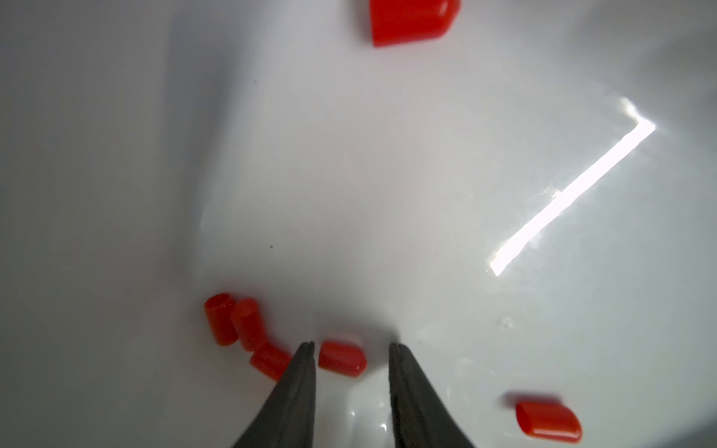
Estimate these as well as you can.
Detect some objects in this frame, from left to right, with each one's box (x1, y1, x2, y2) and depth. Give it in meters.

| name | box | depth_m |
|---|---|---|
| red plastic cylinder | [204, 293, 238, 346] | 0.089 |
| red plastic cylinder | [230, 298, 268, 351] | 0.088 |
| red plastic cylinder | [250, 343, 291, 381] | 0.094 |
| red plastic cylinder | [318, 341, 367, 377] | 0.092 |
| red plastic cylinder | [370, 0, 460, 47] | 0.056 |
| red plastic cylinder | [516, 402, 582, 443] | 0.091 |

